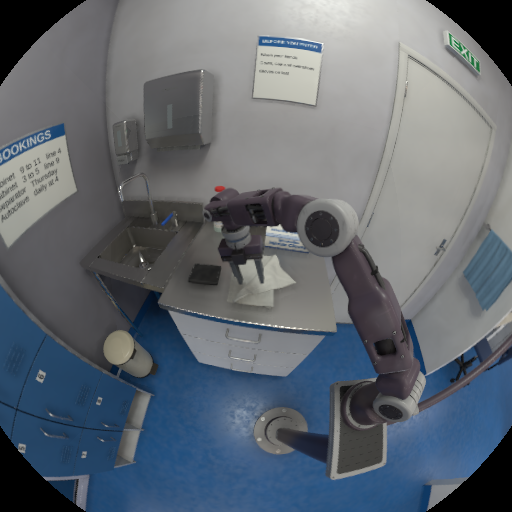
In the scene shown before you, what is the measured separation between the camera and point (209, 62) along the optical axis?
1.523ft

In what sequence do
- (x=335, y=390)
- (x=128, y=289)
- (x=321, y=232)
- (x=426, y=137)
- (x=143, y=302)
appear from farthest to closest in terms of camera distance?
(x=143, y=302)
(x=128, y=289)
(x=426, y=137)
(x=335, y=390)
(x=321, y=232)

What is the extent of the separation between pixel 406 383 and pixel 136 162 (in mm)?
1317

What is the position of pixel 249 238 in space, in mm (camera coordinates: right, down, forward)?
(-16, -43, 455)

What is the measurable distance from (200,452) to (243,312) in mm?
1133

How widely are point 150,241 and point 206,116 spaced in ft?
2.513

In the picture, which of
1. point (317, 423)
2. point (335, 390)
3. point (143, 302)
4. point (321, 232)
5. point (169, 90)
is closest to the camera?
point (321, 232)

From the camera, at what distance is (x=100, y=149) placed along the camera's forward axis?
2.195 ft

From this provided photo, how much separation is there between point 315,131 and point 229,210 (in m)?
0.638

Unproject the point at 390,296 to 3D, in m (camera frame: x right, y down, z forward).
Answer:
(0.167, 0.050, 0.184)

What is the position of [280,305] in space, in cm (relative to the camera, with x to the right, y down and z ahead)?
(8.3, 16.8, 60.8)

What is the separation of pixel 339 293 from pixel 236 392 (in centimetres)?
104.3

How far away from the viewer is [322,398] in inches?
40.08

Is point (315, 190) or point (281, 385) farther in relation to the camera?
point (281, 385)

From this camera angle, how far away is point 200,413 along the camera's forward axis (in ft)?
2.934

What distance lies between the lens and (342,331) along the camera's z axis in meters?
1.469

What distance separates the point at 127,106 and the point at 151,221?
0.715 m

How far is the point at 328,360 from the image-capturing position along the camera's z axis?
126.0cm

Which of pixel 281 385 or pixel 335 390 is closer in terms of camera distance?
pixel 335 390

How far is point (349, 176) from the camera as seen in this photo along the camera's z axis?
2.434 ft

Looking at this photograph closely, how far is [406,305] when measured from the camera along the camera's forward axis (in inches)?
49.99

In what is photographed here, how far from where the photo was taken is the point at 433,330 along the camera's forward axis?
3.465 feet

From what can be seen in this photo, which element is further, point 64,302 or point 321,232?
point 64,302
